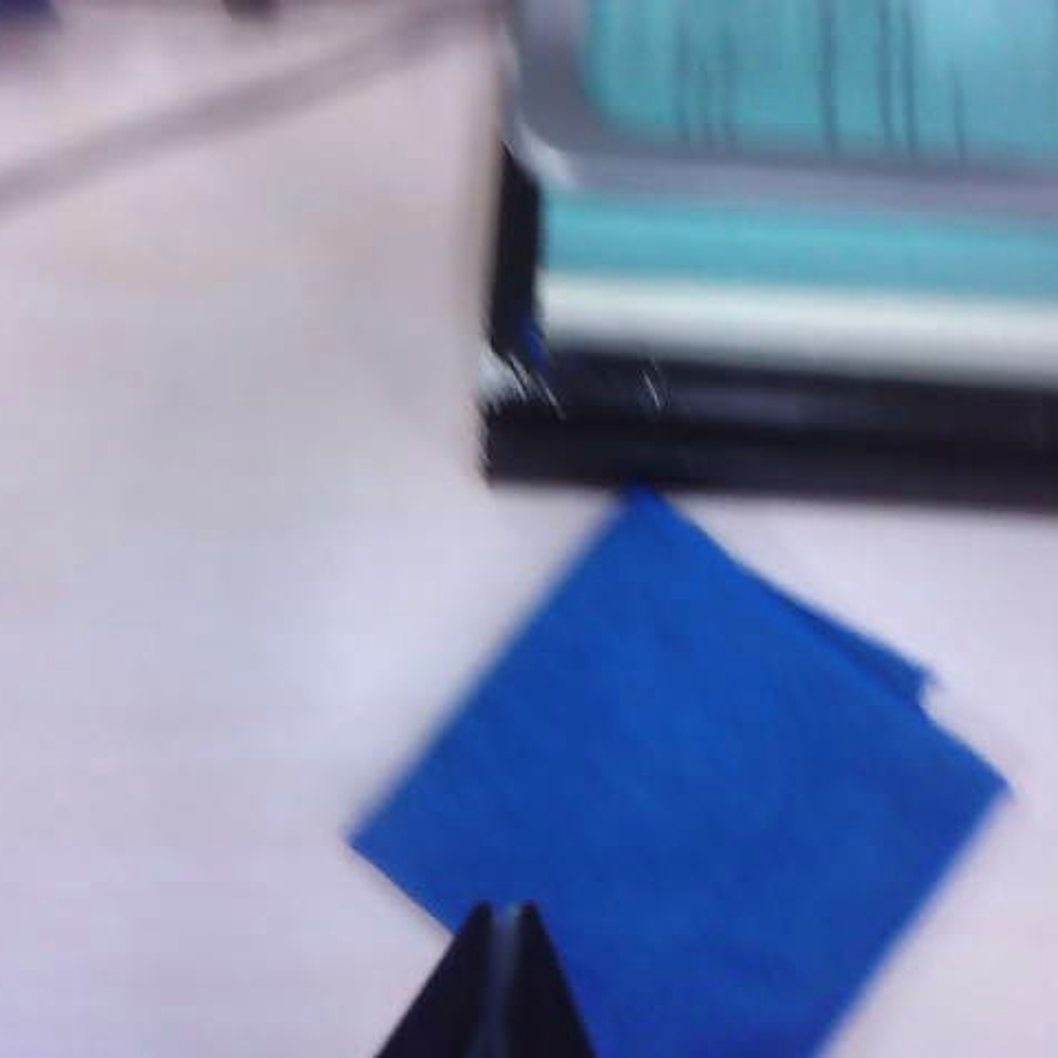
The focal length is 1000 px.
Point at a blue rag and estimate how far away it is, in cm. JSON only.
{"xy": [724, 794], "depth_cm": 33.0}
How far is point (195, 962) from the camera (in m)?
0.319
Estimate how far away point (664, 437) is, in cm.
34.6
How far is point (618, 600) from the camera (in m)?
0.342
